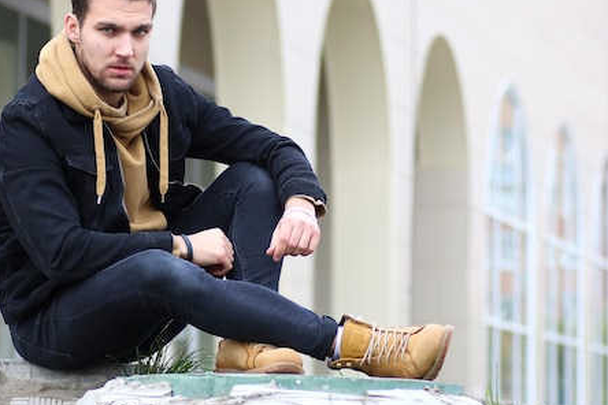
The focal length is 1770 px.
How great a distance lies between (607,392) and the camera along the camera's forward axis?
2977cm

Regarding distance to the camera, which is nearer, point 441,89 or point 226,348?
point 226,348

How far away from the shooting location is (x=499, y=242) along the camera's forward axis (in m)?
21.9

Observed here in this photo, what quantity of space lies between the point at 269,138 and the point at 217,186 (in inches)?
8.6

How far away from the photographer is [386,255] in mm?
17101

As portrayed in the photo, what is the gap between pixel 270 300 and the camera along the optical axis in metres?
4.61

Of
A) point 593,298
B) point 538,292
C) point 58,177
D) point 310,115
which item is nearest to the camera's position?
point 58,177

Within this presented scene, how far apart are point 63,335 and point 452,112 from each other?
1528 cm

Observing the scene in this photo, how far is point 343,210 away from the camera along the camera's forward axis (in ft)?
56.1

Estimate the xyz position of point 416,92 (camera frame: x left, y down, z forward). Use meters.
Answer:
(-1.12, -1.09, 17.53)

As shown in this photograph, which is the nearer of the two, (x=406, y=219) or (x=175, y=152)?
(x=175, y=152)

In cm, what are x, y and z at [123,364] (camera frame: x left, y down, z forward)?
(52, 47, 510)

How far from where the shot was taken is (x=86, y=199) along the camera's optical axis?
4.86 meters

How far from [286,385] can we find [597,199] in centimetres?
2353

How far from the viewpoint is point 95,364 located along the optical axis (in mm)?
5115

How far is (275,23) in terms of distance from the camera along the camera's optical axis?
13.8 m

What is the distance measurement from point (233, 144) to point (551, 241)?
66.2ft

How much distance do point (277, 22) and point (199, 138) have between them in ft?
28.1

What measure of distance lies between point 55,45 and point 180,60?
12892 millimetres

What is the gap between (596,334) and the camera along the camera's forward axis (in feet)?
92.6

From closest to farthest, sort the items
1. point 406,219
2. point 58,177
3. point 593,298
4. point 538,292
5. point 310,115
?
point 58,177 → point 310,115 → point 406,219 → point 538,292 → point 593,298

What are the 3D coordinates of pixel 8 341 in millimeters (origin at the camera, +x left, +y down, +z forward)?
(2445, 1152, 14673)

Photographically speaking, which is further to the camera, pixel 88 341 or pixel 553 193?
pixel 553 193
